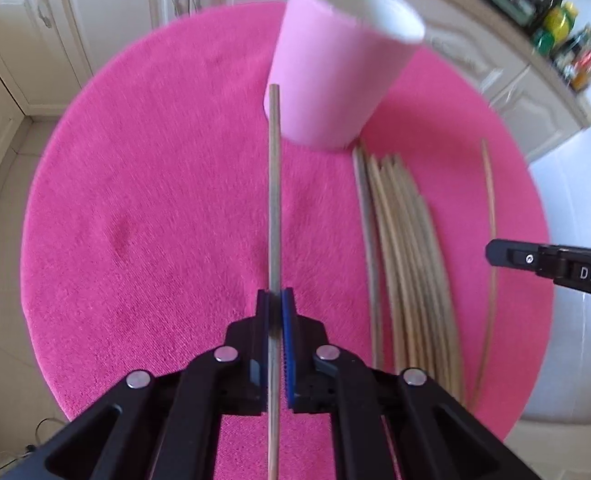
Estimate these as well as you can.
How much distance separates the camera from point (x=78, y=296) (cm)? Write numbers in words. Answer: Eleven centimetres
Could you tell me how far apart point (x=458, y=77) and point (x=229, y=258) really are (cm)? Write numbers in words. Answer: Thirty-six centimetres
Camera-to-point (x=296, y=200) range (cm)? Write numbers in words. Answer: Sixteen centimetres
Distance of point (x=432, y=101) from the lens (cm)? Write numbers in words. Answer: Twenty-three centimetres
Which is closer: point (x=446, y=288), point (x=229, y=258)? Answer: Point (x=229, y=258)
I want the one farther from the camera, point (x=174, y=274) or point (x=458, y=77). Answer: Point (x=458, y=77)
